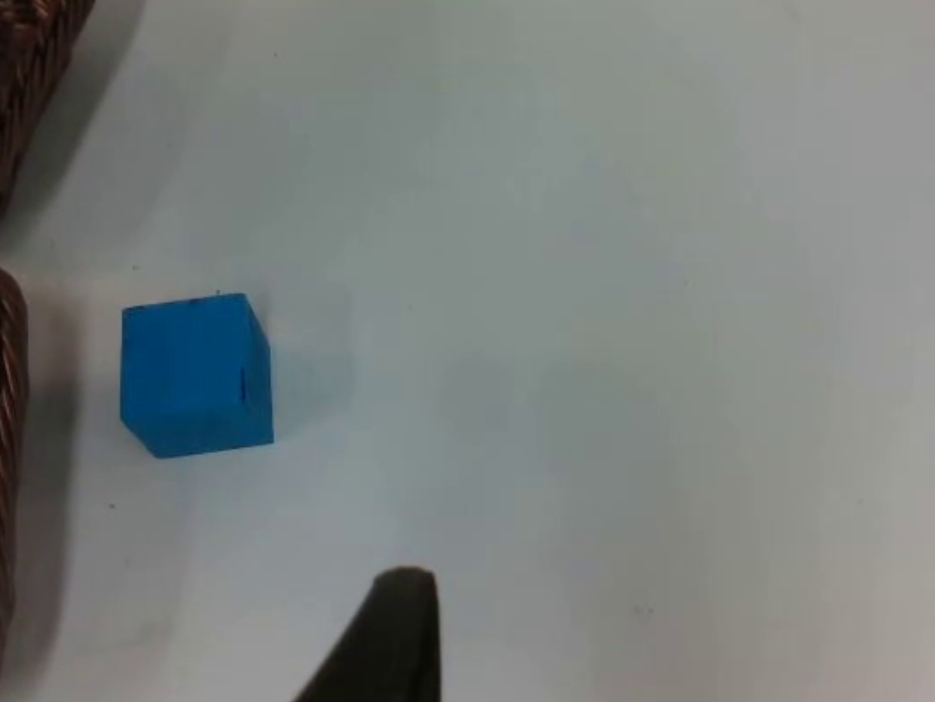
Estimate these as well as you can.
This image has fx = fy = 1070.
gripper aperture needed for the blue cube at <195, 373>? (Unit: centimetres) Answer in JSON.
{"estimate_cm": 6.3}
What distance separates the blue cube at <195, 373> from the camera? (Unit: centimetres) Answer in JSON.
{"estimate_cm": 42.3}
